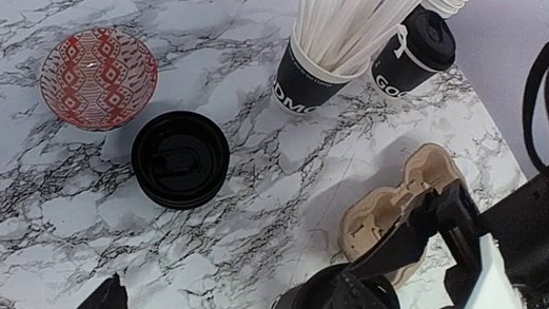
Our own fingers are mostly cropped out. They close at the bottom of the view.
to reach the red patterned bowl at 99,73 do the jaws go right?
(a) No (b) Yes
(a) No
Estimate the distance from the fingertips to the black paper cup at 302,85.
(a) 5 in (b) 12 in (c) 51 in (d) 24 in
(b) 12 in
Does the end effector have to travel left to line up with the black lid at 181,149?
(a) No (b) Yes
(b) Yes
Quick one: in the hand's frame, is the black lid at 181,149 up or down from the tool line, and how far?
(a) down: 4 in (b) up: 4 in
(a) down: 4 in
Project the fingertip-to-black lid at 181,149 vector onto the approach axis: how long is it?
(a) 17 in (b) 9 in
(b) 9 in
